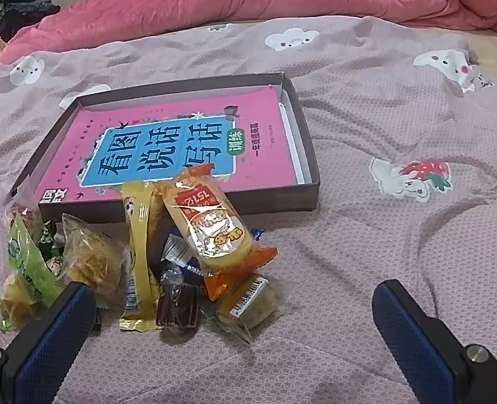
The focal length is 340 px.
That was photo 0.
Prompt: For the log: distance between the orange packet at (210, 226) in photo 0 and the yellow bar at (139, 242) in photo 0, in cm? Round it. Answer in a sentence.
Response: The orange packet at (210, 226) in photo 0 and the yellow bar at (139, 242) in photo 0 sit about 5 cm from each other.

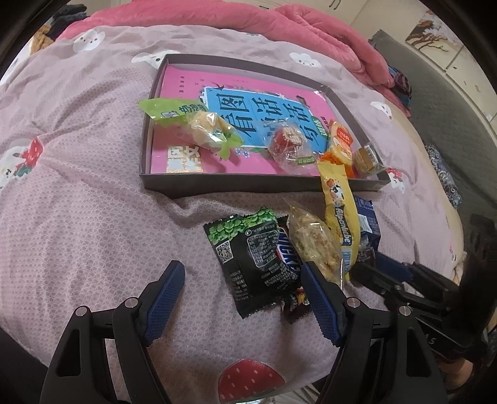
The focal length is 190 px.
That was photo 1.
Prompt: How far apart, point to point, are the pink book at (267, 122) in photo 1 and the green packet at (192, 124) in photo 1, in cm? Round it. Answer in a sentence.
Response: Measured point to point, the pink book at (267, 122) in photo 1 and the green packet at (192, 124) in photo 1 are 11 cm apart.

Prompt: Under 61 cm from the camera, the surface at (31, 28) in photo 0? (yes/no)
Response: no

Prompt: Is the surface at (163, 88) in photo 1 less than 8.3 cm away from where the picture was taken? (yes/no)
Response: no

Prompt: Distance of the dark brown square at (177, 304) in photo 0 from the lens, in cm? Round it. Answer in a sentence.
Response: The image puts the dark brown square at (177, 304) in photo 0 at a depth of 20 cm.

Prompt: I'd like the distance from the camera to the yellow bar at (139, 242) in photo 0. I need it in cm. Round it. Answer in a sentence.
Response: From the look of it, the yellow bar at (139, 242) in photo 0 is 22 cm from the camera.

